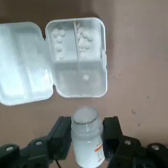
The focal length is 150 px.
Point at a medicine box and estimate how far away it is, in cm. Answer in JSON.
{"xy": [69, 89], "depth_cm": 21.8}
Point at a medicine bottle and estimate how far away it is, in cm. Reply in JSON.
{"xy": [85, 145], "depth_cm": 12.1}
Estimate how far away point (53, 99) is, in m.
0.244
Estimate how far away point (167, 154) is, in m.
0.087
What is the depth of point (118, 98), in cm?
25.5
